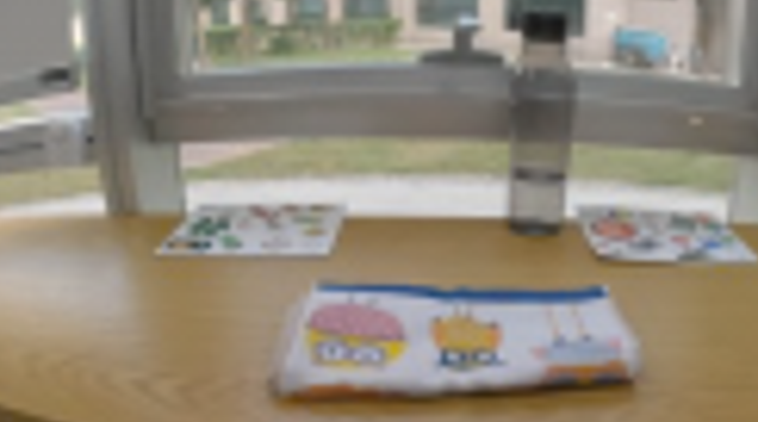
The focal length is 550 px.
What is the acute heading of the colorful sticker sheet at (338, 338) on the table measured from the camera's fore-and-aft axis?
86°
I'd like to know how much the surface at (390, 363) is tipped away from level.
2°
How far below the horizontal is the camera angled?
22°
